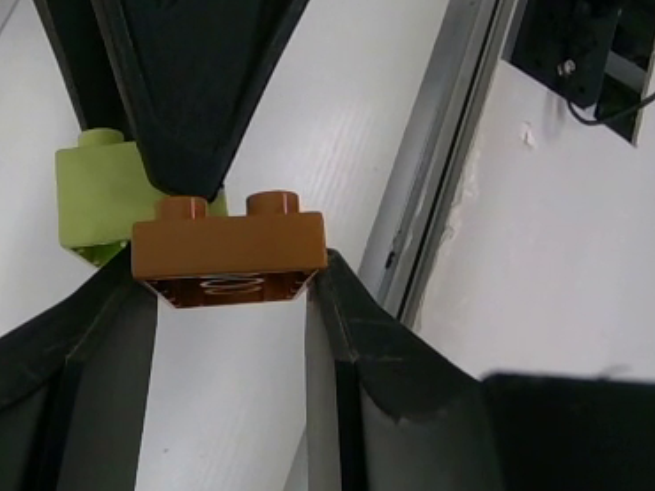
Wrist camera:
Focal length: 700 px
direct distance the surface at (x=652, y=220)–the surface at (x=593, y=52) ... 13 cm
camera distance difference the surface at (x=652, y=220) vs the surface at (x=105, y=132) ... 38 cm
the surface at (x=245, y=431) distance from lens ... 39 cm
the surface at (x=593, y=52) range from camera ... 51 cm
